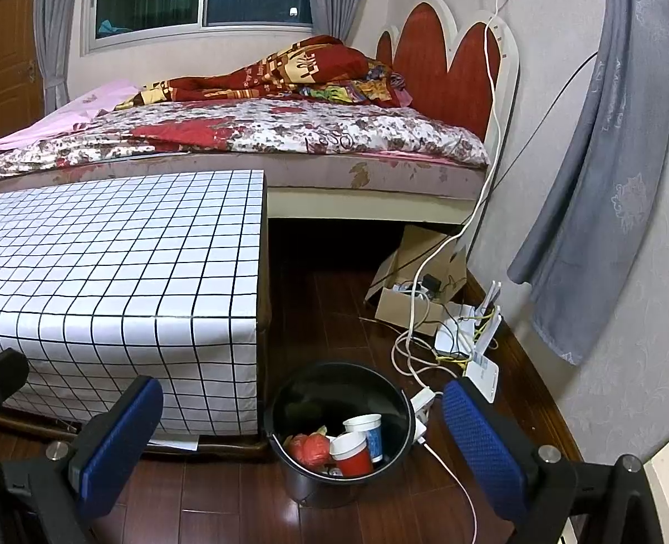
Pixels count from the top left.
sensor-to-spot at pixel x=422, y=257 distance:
117.5 cm.
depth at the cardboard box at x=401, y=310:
100.4 cm.
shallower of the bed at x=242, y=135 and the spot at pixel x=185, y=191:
The spot at pixel x=185, y=191.
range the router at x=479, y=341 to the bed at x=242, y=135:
88.0 cm.
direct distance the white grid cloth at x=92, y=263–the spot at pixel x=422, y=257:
100.7 cm.
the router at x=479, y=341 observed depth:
93.6 cm.
